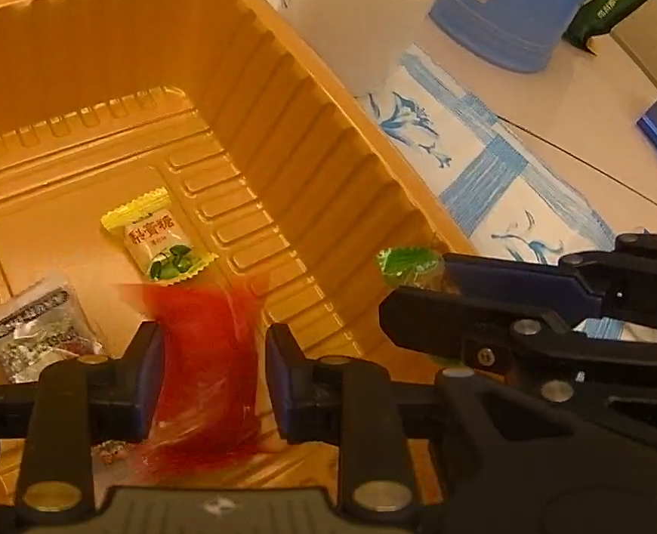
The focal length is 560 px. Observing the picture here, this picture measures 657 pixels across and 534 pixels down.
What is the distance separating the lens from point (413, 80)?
35.7 centimetres

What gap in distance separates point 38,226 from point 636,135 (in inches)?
18.72

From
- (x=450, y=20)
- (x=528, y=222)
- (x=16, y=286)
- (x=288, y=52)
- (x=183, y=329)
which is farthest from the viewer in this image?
(x=450, y=20)

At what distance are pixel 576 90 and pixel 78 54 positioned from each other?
400 millimetres

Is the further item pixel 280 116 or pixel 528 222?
pixel 528 222

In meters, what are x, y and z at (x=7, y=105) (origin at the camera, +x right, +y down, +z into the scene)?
(-0.146, -0.073, 0.220)

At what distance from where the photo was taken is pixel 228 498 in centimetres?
6.3

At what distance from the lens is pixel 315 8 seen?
0.879 ft

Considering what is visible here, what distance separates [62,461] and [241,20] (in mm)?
226

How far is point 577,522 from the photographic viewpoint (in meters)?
0.059

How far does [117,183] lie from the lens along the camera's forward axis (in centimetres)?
24.3

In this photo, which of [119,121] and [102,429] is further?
[119,121]

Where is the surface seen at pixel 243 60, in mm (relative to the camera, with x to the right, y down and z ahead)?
(-38, -97, 249)

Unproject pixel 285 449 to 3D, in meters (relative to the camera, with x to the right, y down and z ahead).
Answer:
(-0.015, 0.073, 0.216)

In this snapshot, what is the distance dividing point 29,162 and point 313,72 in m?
0.137

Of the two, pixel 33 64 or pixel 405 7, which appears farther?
pixel 405 7

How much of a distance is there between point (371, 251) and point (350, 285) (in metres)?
0.020

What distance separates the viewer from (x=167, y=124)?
26.9cm

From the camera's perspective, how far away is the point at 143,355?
0.115 m

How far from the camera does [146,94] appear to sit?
27.1cm

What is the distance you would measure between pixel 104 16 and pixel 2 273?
4.97 inches

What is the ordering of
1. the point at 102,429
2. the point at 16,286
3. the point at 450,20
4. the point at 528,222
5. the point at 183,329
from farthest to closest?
the point at 450,20 → the point at 528,222 → the point at 16,286 → the point at 183,329 → the point at 102,429

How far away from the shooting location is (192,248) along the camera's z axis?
22.7cm
